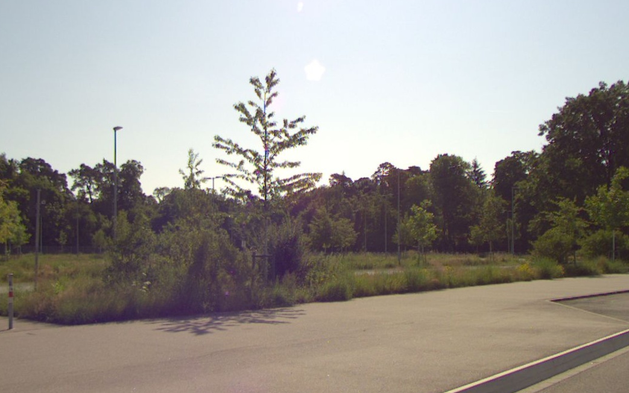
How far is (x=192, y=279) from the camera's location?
512 inches

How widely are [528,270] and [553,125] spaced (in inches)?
2227

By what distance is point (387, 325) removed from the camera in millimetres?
10638

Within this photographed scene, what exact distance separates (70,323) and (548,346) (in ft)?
26.6

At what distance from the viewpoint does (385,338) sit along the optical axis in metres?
8.94

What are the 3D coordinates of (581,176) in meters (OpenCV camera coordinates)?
(30.67, -2.00, 74.99)

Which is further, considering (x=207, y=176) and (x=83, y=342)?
(x=207, y=176)

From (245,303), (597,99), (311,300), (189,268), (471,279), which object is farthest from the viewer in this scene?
(597,99)

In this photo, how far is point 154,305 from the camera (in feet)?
40.2

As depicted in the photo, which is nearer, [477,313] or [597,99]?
[477,313]

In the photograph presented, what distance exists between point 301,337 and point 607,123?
71902 mm

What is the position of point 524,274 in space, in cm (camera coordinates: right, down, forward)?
(904, 332, 2748)

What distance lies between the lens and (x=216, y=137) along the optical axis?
17.0 meters

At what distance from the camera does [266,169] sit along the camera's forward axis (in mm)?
16172

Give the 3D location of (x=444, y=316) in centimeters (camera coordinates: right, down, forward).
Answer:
(256, 231, 1227)

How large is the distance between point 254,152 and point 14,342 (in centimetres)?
861

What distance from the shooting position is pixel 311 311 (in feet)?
42.9

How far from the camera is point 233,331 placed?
9810 mm

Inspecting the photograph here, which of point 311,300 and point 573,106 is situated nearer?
point 311,300

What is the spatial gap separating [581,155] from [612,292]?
58.8m

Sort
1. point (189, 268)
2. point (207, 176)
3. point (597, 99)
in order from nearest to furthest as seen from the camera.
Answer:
point (189, 268), point (207, 176), point (597, 99)

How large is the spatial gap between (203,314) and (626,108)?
7384 cm

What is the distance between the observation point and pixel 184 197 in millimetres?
38449
